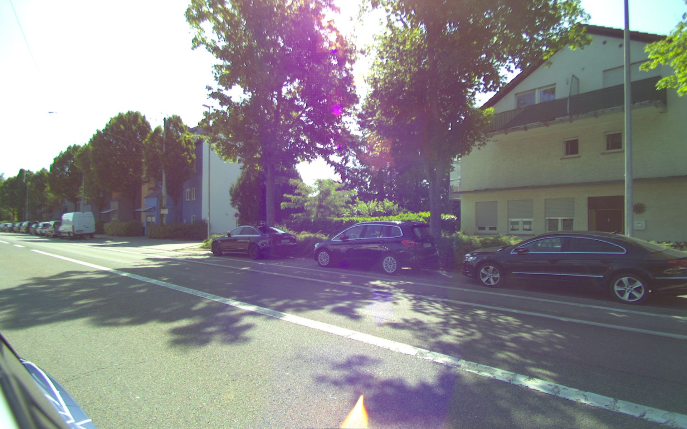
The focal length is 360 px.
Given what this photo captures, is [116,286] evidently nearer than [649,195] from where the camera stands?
Yes

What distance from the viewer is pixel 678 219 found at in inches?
541

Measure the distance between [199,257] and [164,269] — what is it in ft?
19.0

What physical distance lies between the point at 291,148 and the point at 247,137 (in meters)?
3.28

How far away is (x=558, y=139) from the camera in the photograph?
16959 millimetres

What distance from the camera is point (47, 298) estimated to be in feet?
22.2

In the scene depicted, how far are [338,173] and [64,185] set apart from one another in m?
41.8

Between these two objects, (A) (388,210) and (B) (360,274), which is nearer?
(B) (360,274)

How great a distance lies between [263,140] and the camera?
57.8ft

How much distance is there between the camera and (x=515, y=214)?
1844 centimetres

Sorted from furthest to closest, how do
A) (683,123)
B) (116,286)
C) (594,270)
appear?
(683,123), (116,286), (594,270)

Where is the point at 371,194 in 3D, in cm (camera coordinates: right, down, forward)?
(350, -194, 3770)

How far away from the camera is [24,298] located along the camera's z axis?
22.2 ft

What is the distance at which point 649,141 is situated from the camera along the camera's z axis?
1443 cm

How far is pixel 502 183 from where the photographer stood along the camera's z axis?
18.9m

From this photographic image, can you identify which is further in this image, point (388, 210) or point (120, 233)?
point (120, 233)

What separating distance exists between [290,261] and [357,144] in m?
23.5

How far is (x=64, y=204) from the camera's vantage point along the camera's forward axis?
194 feet

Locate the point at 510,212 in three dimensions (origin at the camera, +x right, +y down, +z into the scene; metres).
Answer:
(9.00, -0.02, 18.61)

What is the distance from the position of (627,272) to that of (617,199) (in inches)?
396

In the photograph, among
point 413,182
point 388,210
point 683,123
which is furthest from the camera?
point 413,182

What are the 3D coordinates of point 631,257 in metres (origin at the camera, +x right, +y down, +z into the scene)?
(5.90, 0.88, 7.20)

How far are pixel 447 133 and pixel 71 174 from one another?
58329mm
